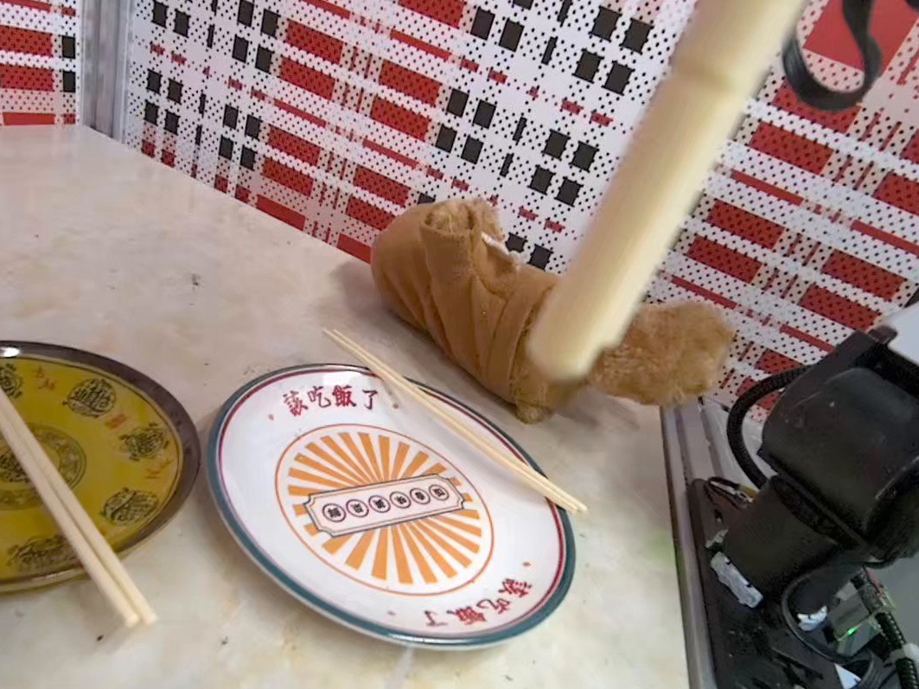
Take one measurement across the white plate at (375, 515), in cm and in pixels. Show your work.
Actual span ≈ 18.5 cm
Edge pixels: (224, 406), (531, 627)
Span in the image = sqrt((531 - 224)^2 + (627 - 406)^2) = 378 px
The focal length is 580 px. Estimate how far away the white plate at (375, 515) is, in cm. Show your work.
Distance from the camera = focal length * actual span / span in the image = 580 * 18.5 / 378 = 28.4 cm
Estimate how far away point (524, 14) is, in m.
0.554
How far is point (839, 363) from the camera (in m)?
0.309
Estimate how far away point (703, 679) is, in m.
0.298
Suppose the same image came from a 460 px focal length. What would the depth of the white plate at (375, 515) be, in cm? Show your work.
Distance from the camera = focal length * actual span / span in the image = 460 * 18.5 / 378 = 22.5 cm
